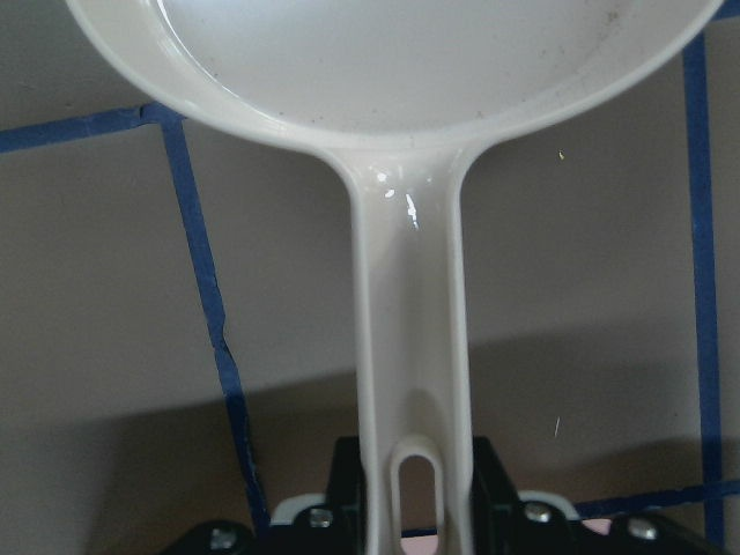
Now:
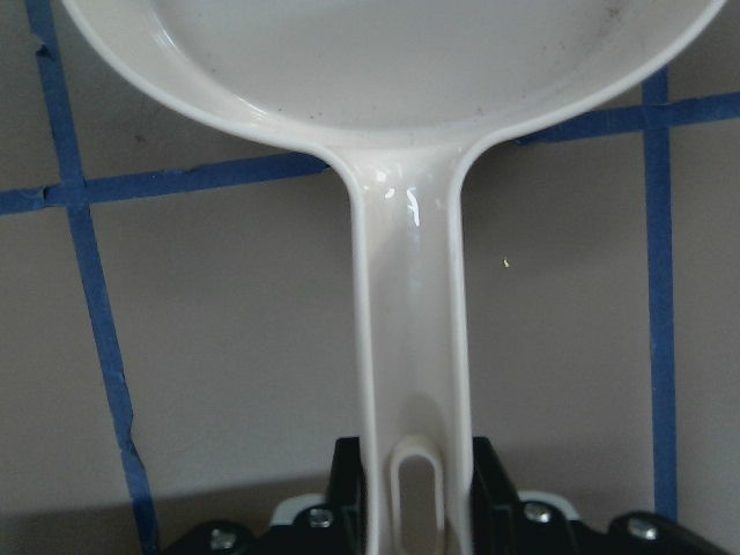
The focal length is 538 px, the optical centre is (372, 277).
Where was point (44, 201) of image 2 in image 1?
[140, 119]
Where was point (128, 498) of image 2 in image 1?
[221, 395]
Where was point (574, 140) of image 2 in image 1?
hidden
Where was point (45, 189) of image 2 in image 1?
[141, 107]
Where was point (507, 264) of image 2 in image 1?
[563, 158]
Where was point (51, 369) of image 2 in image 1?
[149, 276]
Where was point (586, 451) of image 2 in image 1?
[637, 330]
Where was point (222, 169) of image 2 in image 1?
hidden
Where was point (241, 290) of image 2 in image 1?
[321, 194]
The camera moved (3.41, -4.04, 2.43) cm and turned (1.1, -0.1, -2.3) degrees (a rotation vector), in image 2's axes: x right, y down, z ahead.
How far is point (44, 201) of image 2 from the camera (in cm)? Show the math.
Match in image 1: (140, 119)
Lens distortion: small
With the camera's turn undone = (140, 119) rotated by (-1.1, 0.1, 2.3) degrees = (149, 121)
Shift in x = 149 - 44 = 105 px
Pixels from centre = 149 - 372 = -223 px
Depth = (focal length * move right - pixels from centre * move ahead) / shift = (538 * 3.41 - (-223) * 2.43) / 105 = (1834.58 - (-541.89)) / 105 = 2376.47 / 105 = 22.6 cm
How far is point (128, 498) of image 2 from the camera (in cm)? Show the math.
Match in image 1: (221, 395)
Lens distortion: small
With the camera's turn undone = (221, 395) rotated by (-1.1, 0.1, 2.3) degrees = (217, 400)
Shift in y = 400 - 498 = -98 px
Pixels from centre = 400 - 277 = 123 px
Depth = (focal length * move down - pixels from centre * move ahead) / shift = (538 * (-4.04) - 123 * 2.43) / (-98) = (-2173.52 - 298.89) / (-98) = -2472.41 / (-98) = 25.2 cm
